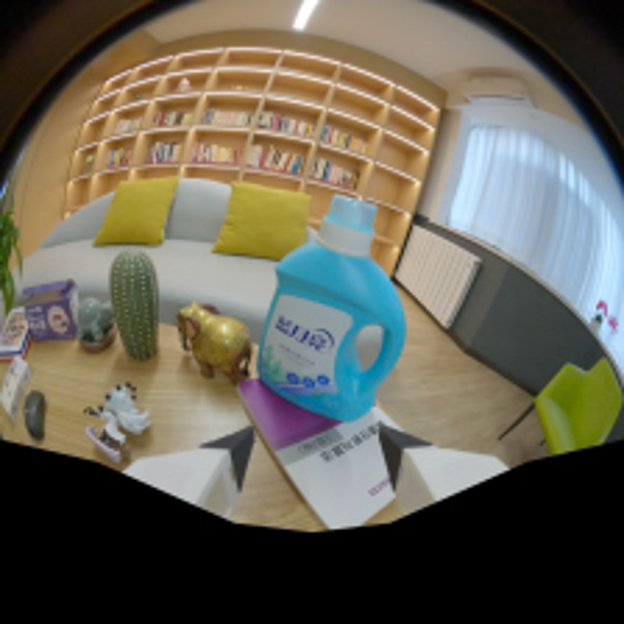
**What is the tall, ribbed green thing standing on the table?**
It is a cactus, or a decoration shaped like one.

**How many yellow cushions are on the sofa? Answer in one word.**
Two

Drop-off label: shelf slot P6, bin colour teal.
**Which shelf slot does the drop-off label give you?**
The label gives shelf slot P6.

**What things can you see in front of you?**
I can see a detergent bottle, a book, a cactus, some figurines, a sofa with cushions, bookshelves and a green chair.

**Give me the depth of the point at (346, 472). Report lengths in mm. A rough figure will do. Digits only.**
258

